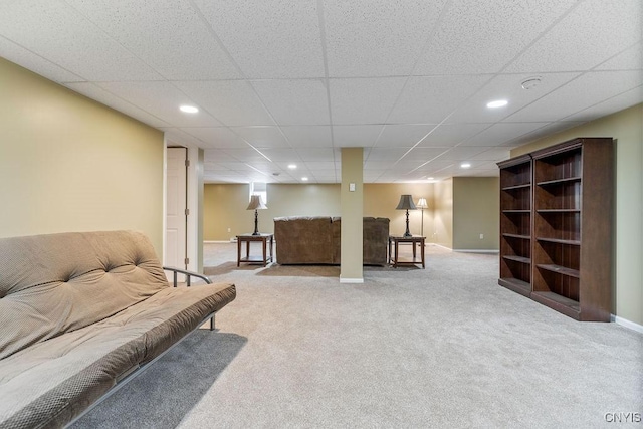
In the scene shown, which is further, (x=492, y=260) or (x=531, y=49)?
(x=492, y=260)

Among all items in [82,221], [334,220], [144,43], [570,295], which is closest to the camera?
[144,43]

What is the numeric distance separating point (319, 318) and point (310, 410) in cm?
129

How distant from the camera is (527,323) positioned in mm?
2686

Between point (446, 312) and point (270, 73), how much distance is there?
9.56 ft

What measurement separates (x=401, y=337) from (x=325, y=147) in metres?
2.96

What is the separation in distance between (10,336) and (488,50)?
10.3 feet

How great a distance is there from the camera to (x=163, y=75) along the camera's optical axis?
2084 mm

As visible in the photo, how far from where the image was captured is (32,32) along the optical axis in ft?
5.14

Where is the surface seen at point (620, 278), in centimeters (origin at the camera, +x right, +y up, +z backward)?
(299, -64, -271)

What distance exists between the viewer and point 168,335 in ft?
4.94

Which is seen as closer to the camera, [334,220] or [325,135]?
[325,135]

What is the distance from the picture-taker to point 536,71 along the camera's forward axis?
2.00 meters

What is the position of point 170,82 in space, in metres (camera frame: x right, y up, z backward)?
(-1.22, 1.07, -2.19)

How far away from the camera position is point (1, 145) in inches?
70.7

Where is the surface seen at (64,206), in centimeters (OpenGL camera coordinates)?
(-212, 7, -223)

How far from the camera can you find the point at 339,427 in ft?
4.45

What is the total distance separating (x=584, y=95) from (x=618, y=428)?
250cm

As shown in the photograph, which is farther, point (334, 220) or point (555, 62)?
point (334, 220)

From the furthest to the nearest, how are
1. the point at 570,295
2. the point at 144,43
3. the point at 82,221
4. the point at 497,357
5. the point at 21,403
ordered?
the point at 570,295
the point at 82,221
the point at 497,357
the point at 144,43
the point at 21,403

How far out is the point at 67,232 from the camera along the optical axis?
83.4 inches

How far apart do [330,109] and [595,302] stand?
333cm

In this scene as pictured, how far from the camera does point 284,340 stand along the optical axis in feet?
7.51
